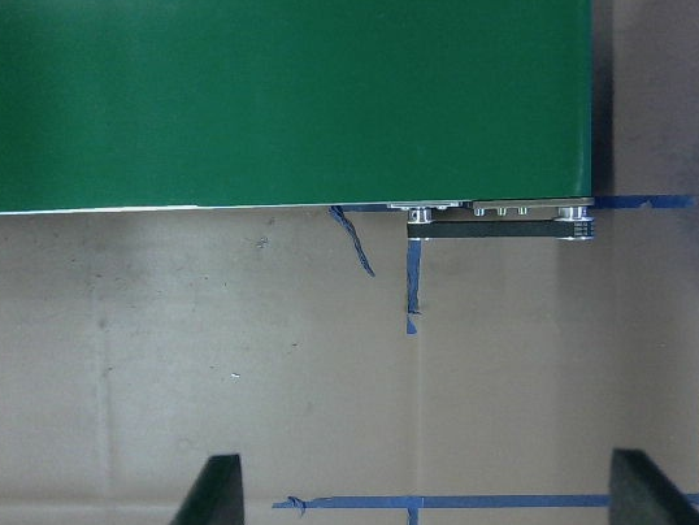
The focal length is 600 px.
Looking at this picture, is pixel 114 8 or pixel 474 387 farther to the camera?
pixel 474 387

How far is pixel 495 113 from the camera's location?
1.258ft

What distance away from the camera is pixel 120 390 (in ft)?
1.61

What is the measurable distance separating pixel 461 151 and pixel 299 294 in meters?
0.17

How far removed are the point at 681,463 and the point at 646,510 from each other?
16.57 inches

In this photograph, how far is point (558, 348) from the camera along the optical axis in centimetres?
46.9

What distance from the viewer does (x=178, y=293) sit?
1.574 ft

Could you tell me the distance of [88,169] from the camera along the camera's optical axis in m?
0.40

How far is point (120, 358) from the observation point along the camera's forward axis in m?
0.49

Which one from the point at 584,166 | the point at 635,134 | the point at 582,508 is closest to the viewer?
the point at 584,166

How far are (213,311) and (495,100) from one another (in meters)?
0.26

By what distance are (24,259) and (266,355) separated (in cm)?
20.3

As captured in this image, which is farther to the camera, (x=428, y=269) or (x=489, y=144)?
(x=428, y=269)

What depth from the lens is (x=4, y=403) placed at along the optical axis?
19.59 inches

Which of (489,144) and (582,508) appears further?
(582,508)

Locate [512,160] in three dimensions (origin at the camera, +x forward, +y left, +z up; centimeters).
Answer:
(38.5, -10.5, 6.6)

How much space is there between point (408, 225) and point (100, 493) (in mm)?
332

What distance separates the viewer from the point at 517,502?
485 mm

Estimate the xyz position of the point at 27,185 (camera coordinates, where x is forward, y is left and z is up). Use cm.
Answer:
(40.3, 21.0, 5.1)

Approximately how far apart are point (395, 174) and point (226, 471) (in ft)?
0.92

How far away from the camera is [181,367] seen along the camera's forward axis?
19.16 inches

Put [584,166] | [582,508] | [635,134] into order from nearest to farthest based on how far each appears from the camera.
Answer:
[584,166] < [635,134] < [582,508]

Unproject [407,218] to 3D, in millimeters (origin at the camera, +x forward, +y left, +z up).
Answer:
(464, -45, 34)
